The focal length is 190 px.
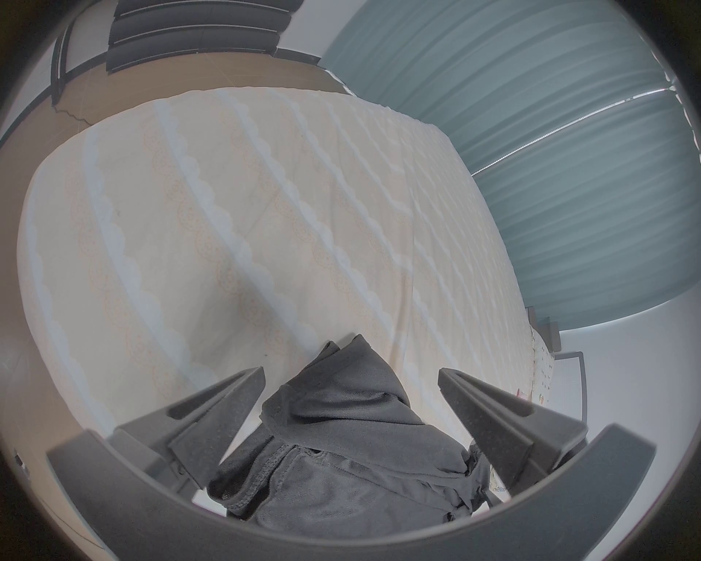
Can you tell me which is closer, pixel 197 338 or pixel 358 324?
pixel 197 338

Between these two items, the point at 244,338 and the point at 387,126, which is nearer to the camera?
the point at 244,338

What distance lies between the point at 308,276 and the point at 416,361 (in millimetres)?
166

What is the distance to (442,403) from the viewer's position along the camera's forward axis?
0.758 feet

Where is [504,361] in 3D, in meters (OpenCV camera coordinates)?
(0.497, 0.259, 0.471)

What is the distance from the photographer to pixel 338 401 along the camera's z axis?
13.1cm

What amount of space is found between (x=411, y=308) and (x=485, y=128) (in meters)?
1.50

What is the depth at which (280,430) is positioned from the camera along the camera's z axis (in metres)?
0.10

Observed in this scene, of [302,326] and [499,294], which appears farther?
[499,294]

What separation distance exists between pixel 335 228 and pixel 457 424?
0.36 meters

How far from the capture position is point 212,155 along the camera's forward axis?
127 millimetres

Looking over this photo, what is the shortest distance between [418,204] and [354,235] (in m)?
0.19

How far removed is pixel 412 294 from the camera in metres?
0.24

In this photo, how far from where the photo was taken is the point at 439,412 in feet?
0.73

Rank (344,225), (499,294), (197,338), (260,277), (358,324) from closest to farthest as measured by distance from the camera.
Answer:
1. (197,338)
2. (260,277)
3. (358,324)
4. (344,225)
5. (499,294)

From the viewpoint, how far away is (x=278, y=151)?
0.17 meters

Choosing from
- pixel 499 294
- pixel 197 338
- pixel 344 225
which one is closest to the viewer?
pixel 197 338

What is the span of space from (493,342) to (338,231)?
0.50 m

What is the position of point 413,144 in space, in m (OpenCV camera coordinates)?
(0.169, -0.359, 0.420)

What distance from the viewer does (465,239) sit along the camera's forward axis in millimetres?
437

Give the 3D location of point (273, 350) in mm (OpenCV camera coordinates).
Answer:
(-56, 51, 128)

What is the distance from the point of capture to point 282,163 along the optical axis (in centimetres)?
17.3

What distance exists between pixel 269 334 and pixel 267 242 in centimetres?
7.3
